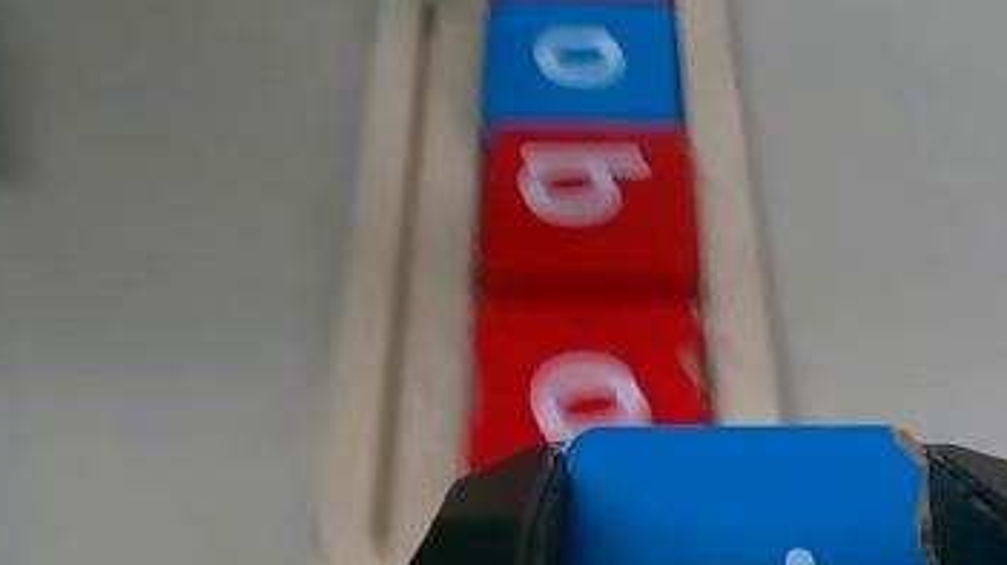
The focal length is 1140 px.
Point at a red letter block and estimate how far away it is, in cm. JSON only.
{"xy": [566, 365], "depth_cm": 14.9}
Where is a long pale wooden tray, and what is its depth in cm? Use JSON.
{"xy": [405, 319], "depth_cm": 16.2}
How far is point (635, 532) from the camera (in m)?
0.091
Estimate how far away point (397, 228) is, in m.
0.171
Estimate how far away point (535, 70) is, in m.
0.180
